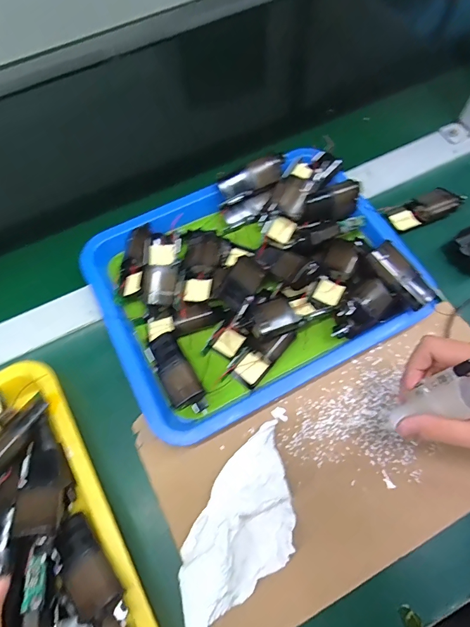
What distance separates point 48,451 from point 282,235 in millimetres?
336

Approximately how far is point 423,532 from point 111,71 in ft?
3.869

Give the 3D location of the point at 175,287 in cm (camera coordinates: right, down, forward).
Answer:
(-6.4, -2.8, 40.8)

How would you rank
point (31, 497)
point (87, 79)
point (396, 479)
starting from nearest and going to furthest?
point (31, 497) < point (396, 479) < point (87, 79)

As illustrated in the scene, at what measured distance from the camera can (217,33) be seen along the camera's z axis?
0.885m

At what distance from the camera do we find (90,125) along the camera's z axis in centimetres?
109.1

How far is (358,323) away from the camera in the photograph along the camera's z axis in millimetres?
397

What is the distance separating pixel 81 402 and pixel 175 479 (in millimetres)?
133

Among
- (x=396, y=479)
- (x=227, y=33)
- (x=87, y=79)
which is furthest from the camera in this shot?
(x=87, y=79)

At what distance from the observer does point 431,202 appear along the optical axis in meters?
0.462

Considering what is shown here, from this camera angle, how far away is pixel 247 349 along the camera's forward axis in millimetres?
398

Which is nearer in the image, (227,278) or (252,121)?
(227,278)

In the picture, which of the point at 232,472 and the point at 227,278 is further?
the point at 227,278

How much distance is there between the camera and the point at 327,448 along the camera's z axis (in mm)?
375

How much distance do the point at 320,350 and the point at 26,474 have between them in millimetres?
303

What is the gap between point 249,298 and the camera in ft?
1.278

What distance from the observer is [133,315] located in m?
0.423

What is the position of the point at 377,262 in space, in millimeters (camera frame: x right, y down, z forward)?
(148, -53, 395)

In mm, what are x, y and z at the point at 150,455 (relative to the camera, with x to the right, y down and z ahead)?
(-84, 141, 379)

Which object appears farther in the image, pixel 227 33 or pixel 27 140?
pixel 27 140

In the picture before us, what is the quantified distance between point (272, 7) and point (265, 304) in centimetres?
78.7

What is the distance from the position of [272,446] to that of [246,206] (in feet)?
0.919

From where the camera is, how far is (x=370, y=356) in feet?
1.342
